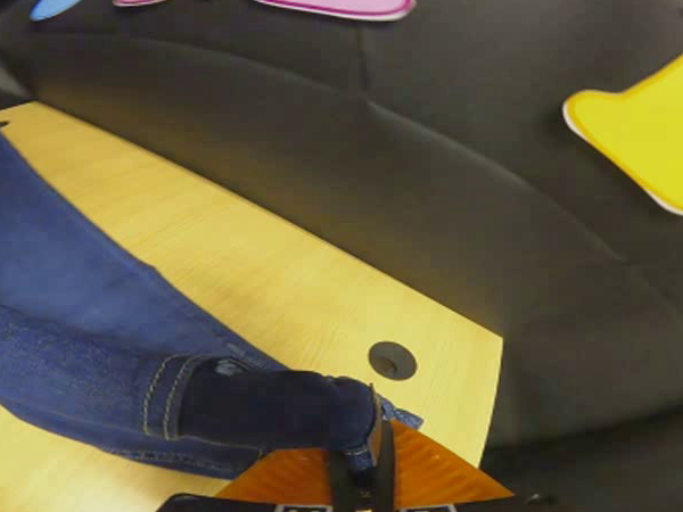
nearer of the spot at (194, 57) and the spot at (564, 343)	spot at (194, 57)
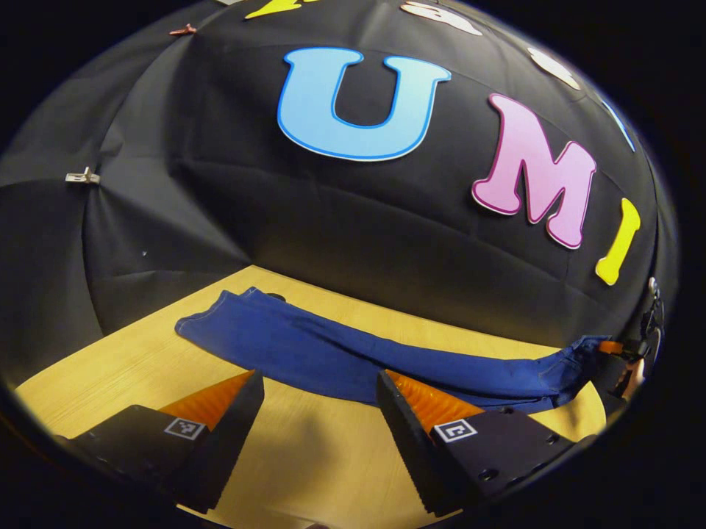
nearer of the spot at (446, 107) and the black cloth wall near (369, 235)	spot at (446, 107)
